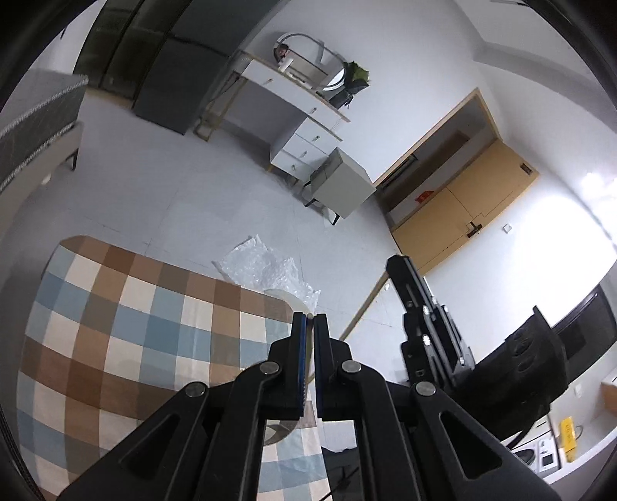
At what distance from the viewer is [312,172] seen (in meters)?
1.826

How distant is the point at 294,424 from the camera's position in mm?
285

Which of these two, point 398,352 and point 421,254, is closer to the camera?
point 398,352

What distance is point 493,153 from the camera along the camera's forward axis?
2.047 metres

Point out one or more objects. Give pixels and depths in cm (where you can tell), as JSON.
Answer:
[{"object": "white holder", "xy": [287, 298]}, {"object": "checked tablecloth", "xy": [127, 327], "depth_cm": 30.6}]

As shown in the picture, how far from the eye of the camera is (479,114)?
2.462 m

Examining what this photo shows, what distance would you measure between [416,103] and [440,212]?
54.13 inches

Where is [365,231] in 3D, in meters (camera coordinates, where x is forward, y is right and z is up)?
(2.446, 0.611, 0.335)

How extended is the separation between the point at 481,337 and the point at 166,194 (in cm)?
295.1

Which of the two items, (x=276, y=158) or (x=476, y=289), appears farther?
(x=476, y=289)

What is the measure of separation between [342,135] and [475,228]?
5.700ft

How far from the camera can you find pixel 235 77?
1.413 m

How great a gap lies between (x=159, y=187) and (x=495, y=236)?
305.8cm

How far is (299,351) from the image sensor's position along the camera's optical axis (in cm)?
8.5

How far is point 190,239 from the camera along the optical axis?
944 mm

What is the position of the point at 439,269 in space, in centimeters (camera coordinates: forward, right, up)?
(257.2, 159.2, -8.2)

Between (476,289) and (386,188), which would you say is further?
(386,188)

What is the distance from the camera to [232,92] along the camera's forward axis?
1.506 metres
